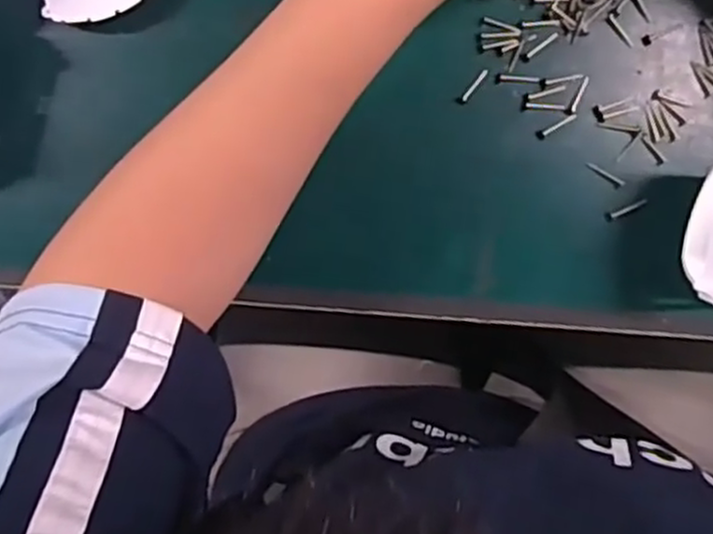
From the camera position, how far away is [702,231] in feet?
1.020

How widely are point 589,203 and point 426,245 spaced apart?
0.081 m

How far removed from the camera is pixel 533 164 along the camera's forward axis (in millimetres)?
361

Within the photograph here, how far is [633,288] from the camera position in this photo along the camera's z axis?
36.4 centimetres

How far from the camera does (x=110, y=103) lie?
37.8 centimetres

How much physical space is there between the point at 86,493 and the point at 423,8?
214mm

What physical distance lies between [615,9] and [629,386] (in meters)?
0.256

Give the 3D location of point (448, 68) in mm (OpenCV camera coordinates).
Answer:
(45, -98, 356)

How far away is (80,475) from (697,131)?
30.6 centimetres

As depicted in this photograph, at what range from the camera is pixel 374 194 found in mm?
361

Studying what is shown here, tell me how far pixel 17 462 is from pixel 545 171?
0.256 m

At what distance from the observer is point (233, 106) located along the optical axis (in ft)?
0.993

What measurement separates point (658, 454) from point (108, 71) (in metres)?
0.312

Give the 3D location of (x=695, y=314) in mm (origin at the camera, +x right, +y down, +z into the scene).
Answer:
(162, 21, 361)

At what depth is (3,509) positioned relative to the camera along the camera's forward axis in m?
0.246

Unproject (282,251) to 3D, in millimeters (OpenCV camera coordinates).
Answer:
(-35, -9, 351)

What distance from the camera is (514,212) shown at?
366 millimetres

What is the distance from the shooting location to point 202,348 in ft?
1.058
